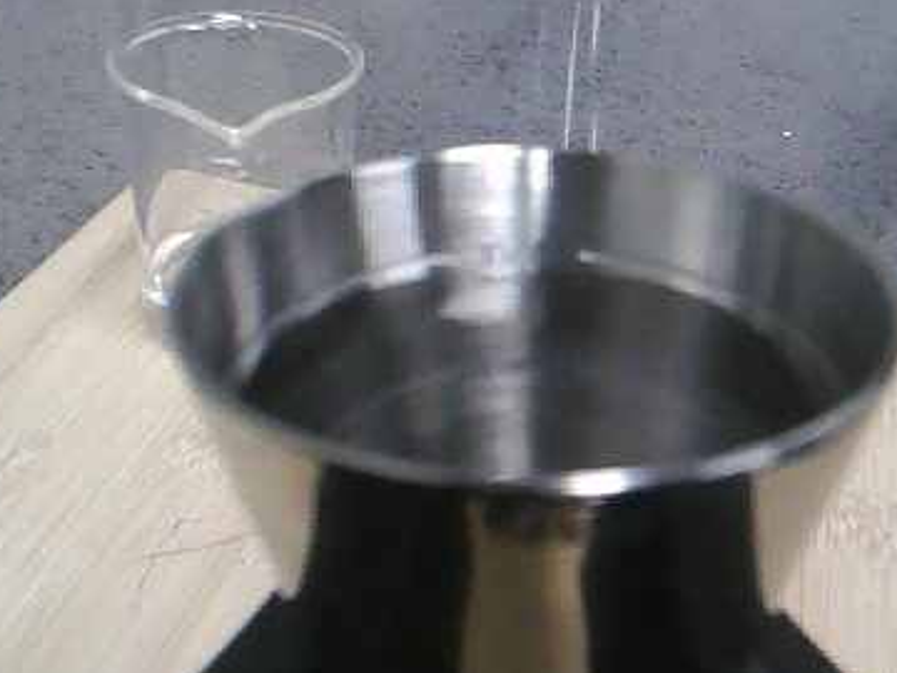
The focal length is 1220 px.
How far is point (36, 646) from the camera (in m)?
0.193
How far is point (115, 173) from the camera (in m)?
0.363
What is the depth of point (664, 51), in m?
0.477
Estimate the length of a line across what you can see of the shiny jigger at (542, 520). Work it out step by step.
Physical span ~ 3.9 cm
Endpoints: (174, 345), (757, 622)
Apparent span = sqrt((757 - 174)**2 + (622 - 345)**2) = 645 px
